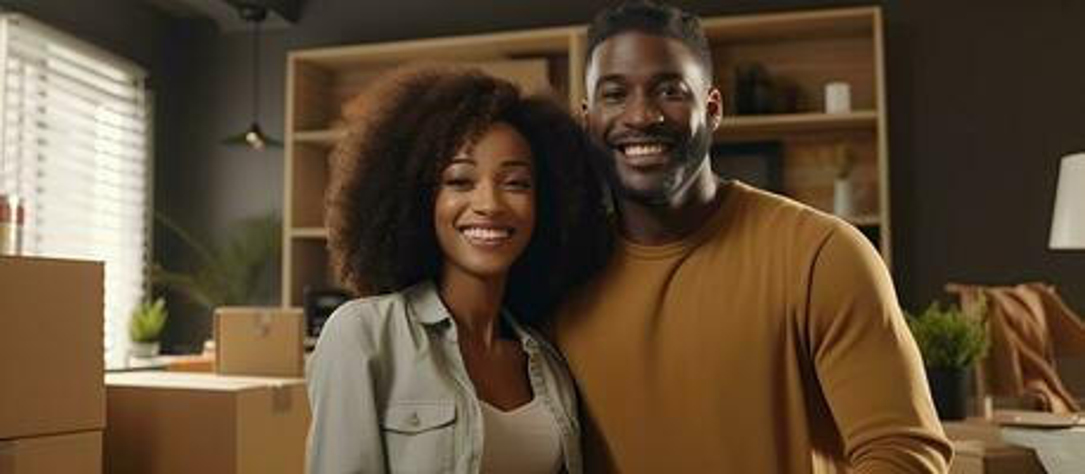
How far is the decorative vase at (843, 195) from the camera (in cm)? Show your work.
Opposite edges: (843, 178), (843, 218)
True size ≈ 14.0 cm
Apparent size = 218 - 178 = 40 px
Focal length ≈ 1060 px
Distance from the camera = focal length * true size / apparent size = 1060 * 14.0 / 40 = 371.0 cm
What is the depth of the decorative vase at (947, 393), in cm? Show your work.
Opposite edges: (950, 366), (950, 420)
True size ≈ 12.8 cm
Apparent size = 420 - 366 = 54 px
Distance from the camera = focal length * true size / apparent size = 1060 * 12.8 / 54 = 251.3 cm
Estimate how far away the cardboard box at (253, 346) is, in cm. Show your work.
Opposite edges: (214, 340), (304, 340)
True size ≈ 20.9 cm
Apparent size = 304 - 214 = 90 px
Distance from the camera = focal length * true size / apparent size = 1060 * 20.9 / 90 = 246.2 cm
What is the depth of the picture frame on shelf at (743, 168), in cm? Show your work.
Opposite edges: (712, 165), (783, 165)
True size ≈ 26.6 cm
Apparent size = 783 - 712 = 71 px
Distance from the camera = focal length * true size / apparent size = 1060 * 26.6 / 71 = 397.1 cm
